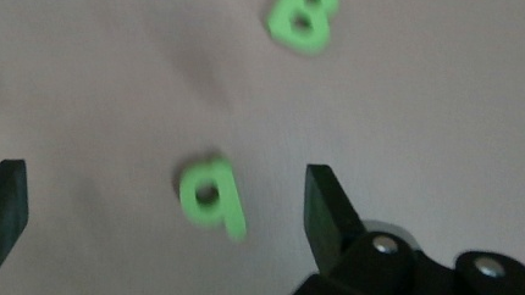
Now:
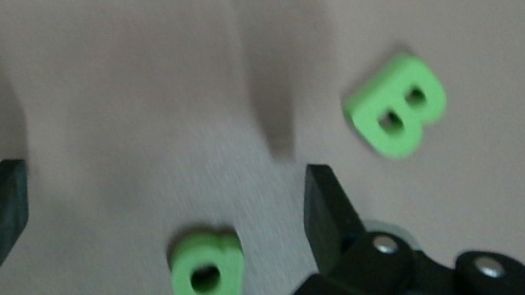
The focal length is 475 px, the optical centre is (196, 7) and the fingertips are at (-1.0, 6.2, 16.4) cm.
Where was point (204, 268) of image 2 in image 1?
[203, 190]
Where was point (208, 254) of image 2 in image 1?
[202, 173]
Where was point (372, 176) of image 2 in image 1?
[305, 75]
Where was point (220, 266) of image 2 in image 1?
[214, 178]
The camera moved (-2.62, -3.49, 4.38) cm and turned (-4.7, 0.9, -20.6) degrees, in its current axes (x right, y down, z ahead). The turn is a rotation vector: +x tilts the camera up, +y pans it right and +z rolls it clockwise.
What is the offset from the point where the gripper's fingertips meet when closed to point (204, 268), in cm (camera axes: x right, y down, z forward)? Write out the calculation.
Same point in image 1: (203, 190)
Lens distortion: small
Without the rotation = (203, 190) rotated by (4.7, -0.9, 20.6) degrees = (139, 137)
Shift in y = 137 - 268 = -131 px
Pixels from centre = 137 - 7 = 130 px
Depth = (focal length · move down - pixels from centre · move ahead) / shift = (475 · (-3.49) - 130 · 4.38) / (-131) = (-1657.75 - 569.4) / (-131) = -2227.15 / (-131) = 17.0 cm
Right of the camera ≈ 0.3 cm
Down from the camera ≈ 9.5 cm
Offset = (right, down, depth) - fingertips = (0.3, 9.5, 17.0) - (-1.0, 6.2, 16.4) = (1.3, 3.3, 0.6) cm
Is that point where the fingertips would close? no
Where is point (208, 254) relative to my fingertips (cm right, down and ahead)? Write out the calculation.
Same point in image 1: (202, 173)
Lens distortion: small
Without the rotation = (202, 173) rotated by (4.7, -0.9, 20.6) degrees = (144, 122)
Shift in y = 122 - 254 = -132 px
Pixels from centre = 122 - 7 = 115 px
Depth = (focal length · move down - pixels from centre · move ahead) / shift = (475 · (-3.49) - 115 · 4.38) / (-132) = (-1657.75 - 503.7) / (-132) = -2161.45 / (-132) = 16.4 cm
Right of the camera = (x - centre x) · depth / focal length = (208 - 196) · 16.4 / 475 = 0.4 cm
Down from the camera = (y - centre y) · depth / focal length = (254 - 7) · 16.4 / 475 = 8.5 cm
Offset = (right, down, depth) - fingertips = (0.4, 8.5, 16.4) - (-1.0, 6.2, 16.4) = (1.4, 2.3, 0.0) cm
Is that point where the fingertips would close? no
